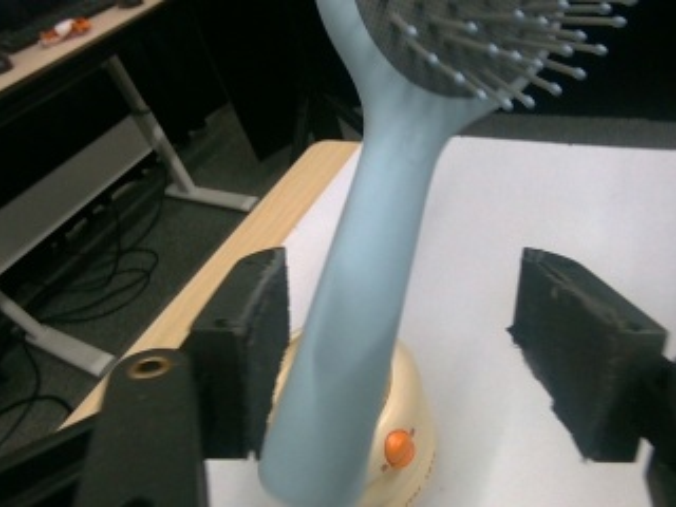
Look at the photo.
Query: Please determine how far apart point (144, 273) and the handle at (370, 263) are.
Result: 1.708 m
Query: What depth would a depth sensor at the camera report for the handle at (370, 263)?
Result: 0.120 m
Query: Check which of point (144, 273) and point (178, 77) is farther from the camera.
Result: point (178, 77)
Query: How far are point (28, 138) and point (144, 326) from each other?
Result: 0.723 m
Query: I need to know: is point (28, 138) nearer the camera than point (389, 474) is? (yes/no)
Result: no
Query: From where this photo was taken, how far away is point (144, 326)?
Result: 1.485 m
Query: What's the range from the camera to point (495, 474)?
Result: 0.289 m
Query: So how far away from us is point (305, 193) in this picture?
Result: 0.598 m
